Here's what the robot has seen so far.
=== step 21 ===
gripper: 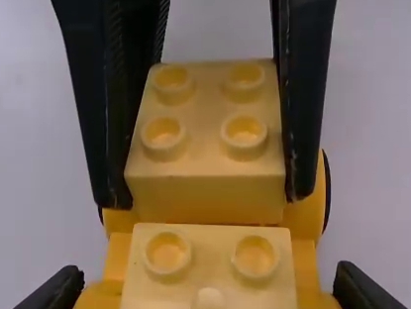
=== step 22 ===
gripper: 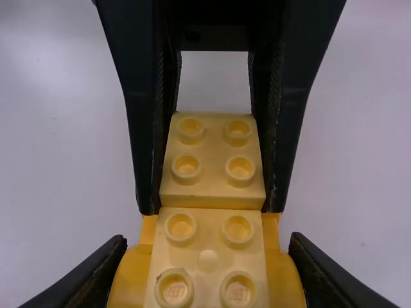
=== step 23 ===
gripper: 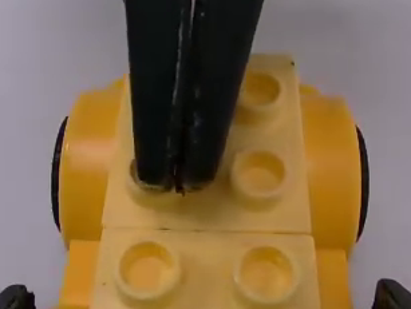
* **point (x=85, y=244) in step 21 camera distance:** 5 inches.
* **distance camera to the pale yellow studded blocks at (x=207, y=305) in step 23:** 3 inches.
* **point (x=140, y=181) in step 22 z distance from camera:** 3 inches.
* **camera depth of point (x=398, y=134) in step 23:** 5 inches.
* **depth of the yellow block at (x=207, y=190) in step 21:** 3 inches.
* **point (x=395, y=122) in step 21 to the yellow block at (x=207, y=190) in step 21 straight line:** 4 inches.
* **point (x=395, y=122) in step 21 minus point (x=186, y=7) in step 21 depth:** -2 inches.
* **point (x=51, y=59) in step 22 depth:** 8 inches.
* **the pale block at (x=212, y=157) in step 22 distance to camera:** 3 inches.
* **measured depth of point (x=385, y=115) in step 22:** 7 inches.
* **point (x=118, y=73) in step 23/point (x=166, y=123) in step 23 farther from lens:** Point (x=118, y=73) in step 23.
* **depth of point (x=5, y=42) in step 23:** 6 inches.
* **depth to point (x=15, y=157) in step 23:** 5 inches.
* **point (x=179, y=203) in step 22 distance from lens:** 3 inches.
